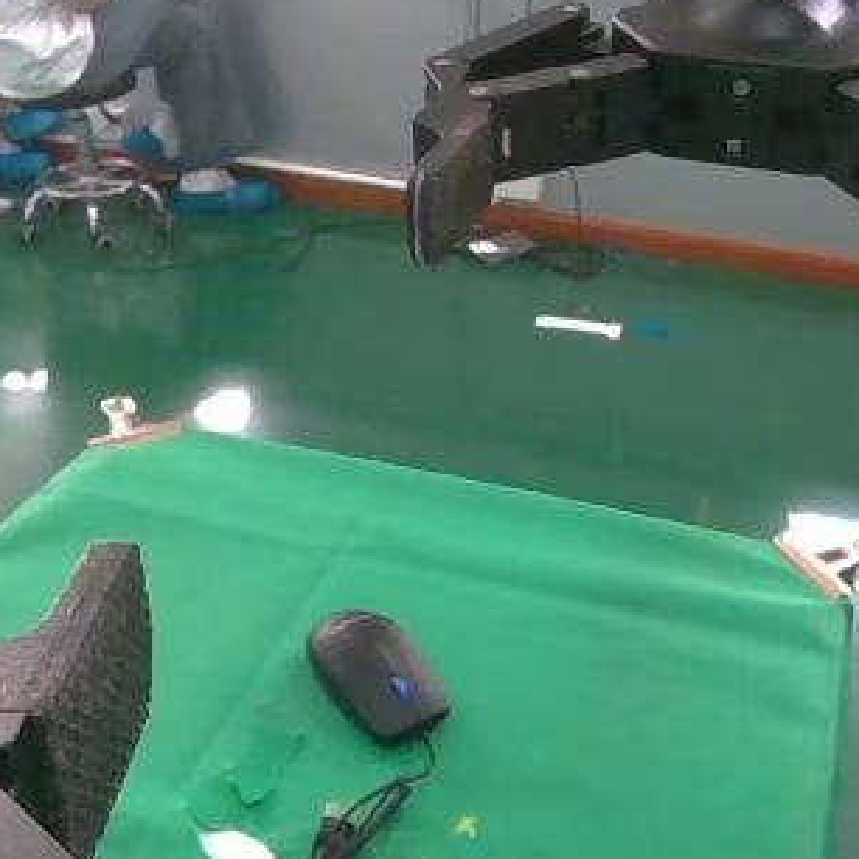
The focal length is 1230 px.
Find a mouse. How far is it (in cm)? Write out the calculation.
Position in the image: (380, 675)
Opposite edges: (335, 706), (419, 645)
Span in pixels = sqrt((419 - 335)**2 + (706 - 645)**2) = 104 px
True span ~ 6.3 cm
Distance from the camera = focal length * true span / span in pixels = 1230 * 6.3 / 104 = 74.5 cm
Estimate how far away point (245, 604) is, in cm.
79.9
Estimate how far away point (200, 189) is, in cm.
364.2
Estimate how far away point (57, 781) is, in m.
0.119
